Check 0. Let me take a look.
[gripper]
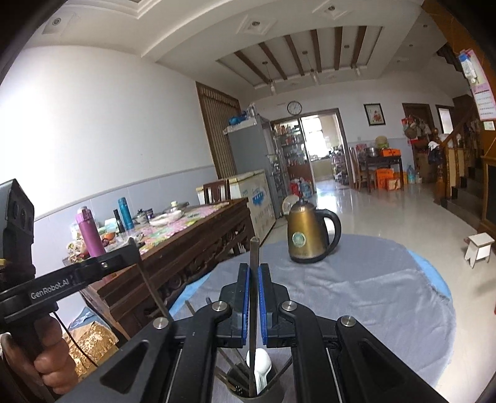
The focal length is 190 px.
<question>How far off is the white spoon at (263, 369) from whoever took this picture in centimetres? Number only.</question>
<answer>22</answer>
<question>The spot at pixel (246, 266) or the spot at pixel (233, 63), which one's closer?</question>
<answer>spot at pixel (246, 266)</answer>
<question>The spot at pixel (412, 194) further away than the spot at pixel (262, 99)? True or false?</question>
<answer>false</answer>
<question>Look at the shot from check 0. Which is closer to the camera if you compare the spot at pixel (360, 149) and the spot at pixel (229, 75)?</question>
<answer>spot at pixel (229, 75)</answer>
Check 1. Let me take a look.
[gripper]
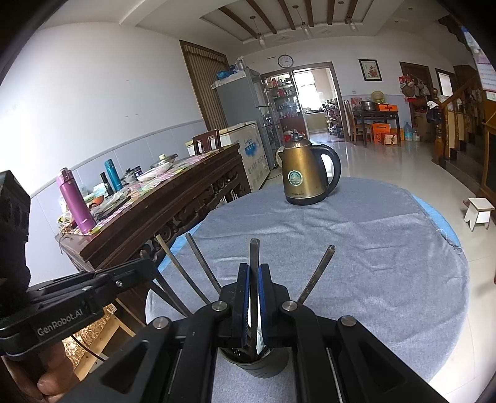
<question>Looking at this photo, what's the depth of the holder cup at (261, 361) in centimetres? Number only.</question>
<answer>17</answer>
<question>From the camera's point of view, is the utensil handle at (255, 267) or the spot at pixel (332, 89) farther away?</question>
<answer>spot at pixel (332, 89)</answer>
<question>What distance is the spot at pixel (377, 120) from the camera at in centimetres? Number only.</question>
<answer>315</answer>
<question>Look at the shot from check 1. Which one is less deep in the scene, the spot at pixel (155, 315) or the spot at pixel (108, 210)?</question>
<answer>spot at pixel (155, 315)</answer>
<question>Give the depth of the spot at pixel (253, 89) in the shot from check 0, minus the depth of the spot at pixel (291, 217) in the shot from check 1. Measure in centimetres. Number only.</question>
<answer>302</answer>
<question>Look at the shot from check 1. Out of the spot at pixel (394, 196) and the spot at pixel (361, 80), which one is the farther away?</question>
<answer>spot at pixel (361, 80)</answer>
